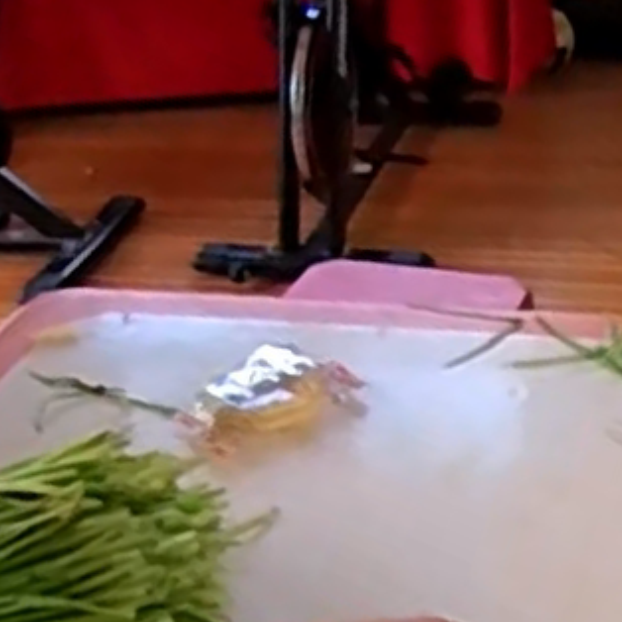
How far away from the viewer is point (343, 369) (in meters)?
0.778

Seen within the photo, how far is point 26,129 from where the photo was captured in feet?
8.948

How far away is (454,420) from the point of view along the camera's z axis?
748mm

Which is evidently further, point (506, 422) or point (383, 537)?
point (506, 422)

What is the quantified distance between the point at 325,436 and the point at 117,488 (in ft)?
0.733

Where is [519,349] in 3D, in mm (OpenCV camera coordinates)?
(132, 24, 805)

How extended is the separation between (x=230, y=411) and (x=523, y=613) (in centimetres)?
22.5

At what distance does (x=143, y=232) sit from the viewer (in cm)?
292.5

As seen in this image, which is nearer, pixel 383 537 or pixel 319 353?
pixel 383 537

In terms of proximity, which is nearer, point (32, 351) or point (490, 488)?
point (490, 488)

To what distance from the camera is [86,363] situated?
0.874 metres

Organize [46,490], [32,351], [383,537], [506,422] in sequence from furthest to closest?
1. [32,351]
2. [506,422]
3. [383,537]
4. [46,490]

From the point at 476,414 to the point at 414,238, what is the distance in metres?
1.789

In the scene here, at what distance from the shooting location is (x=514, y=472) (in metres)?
0.709

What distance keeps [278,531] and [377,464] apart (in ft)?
0.257

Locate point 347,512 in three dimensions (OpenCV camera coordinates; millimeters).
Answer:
(20, 105, 687)

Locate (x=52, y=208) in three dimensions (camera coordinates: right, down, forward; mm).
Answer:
(-537, -214, 2639)

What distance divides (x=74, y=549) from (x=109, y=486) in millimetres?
39

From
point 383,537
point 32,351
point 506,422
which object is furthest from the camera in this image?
point 32,351

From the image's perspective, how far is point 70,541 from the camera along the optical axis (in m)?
0.492

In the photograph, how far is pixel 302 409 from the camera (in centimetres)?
75.3

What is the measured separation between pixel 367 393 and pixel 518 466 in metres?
0.104

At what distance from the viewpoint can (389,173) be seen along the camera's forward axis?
2840mm
